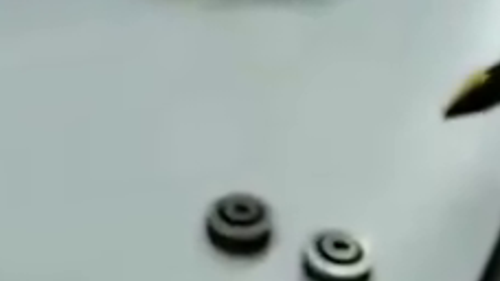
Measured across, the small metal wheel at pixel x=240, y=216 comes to 1.5in.
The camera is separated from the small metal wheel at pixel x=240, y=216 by 11.3in.
